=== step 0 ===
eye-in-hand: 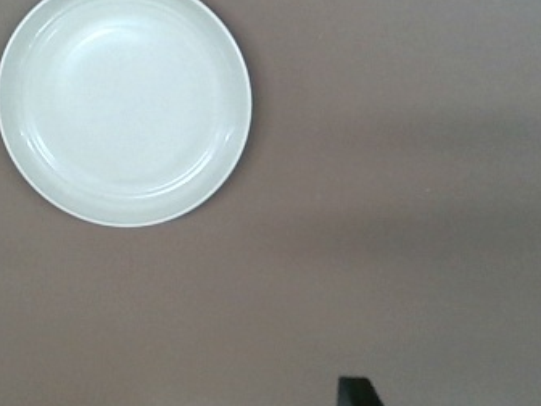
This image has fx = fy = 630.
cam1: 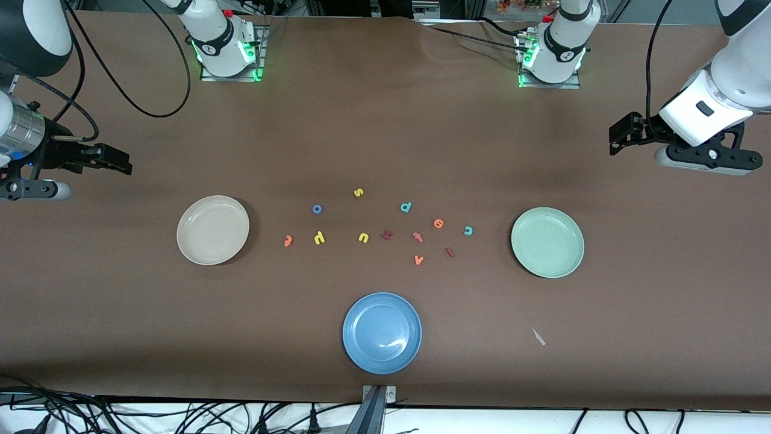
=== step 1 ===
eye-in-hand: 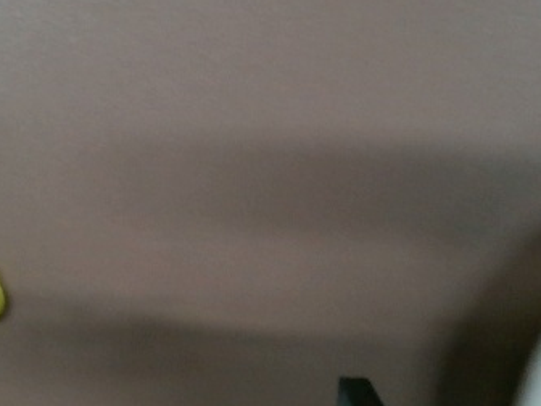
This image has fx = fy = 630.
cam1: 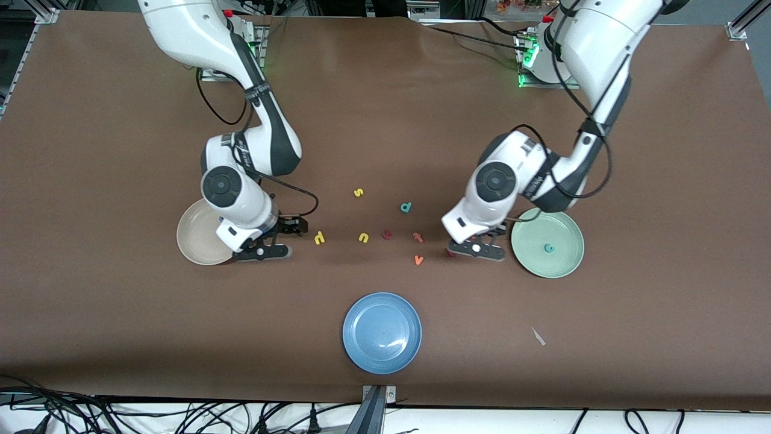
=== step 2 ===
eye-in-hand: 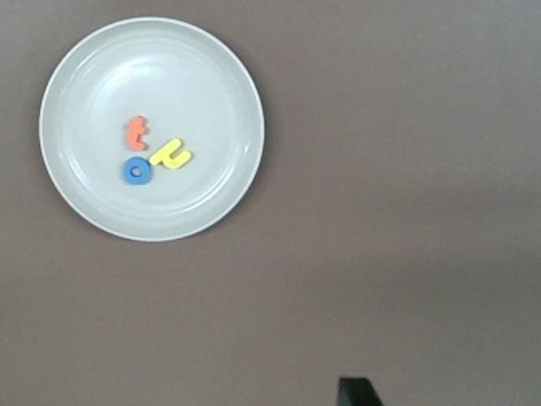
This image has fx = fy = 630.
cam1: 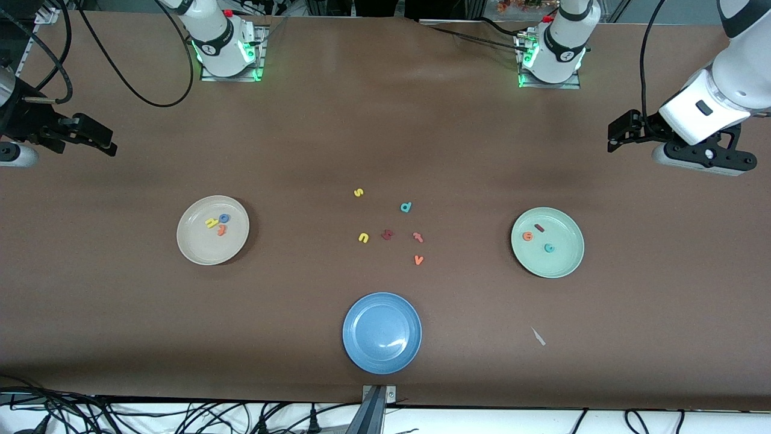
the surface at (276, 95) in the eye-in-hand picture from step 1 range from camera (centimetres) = 21.1
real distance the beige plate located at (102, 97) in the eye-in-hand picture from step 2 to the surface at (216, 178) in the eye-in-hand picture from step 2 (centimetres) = 12.7
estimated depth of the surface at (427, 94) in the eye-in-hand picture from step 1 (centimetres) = 21.5
